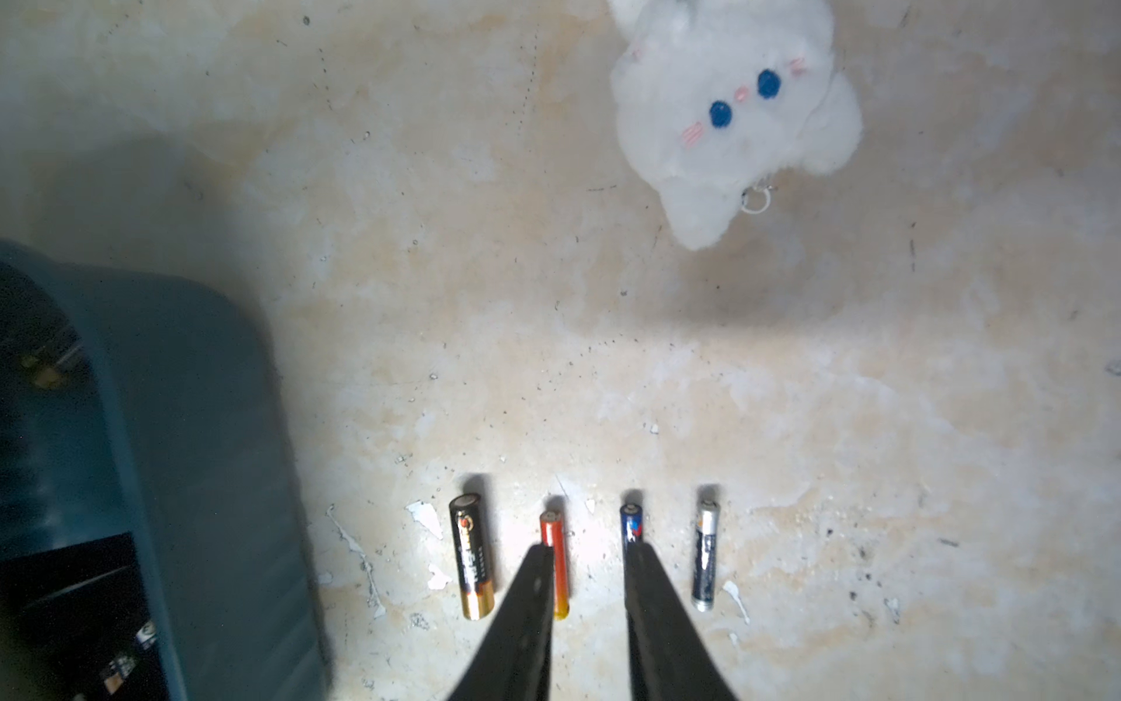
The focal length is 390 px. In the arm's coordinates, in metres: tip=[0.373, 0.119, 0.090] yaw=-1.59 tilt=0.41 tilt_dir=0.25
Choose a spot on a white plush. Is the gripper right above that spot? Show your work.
White plush: at (728, 110)
Going straight down, the gripper lands at: (602, 457)
Gap right in the image ≈ 0.038 m
Gap up in the image ≈ 0.116 m
Image right, in the arm's axes = (cos(yaw), sin(yaw)) = (cos(-1.59), sin(-1.59)) = (-0.019, -1.000)
Image up, in the arm's axes = (-sin(yaw), cos(yaw)) = (1.000, -0.019)
Move = gap right × image right + gap up × image up = 0.038 × (-0.019, -1.000) + 0.116 × (1.000, -0.019) = (0.115, -0.040) m
New position = tip + move = (0.373, 0.119) + (0.115, -0.040) = (0.488, 0.079) m
Distance to move = √(0.115² + (-0.040)²) = 0.122 m
Lined up (within 0.02 m)? 0.122 ≥ 0.02, so no
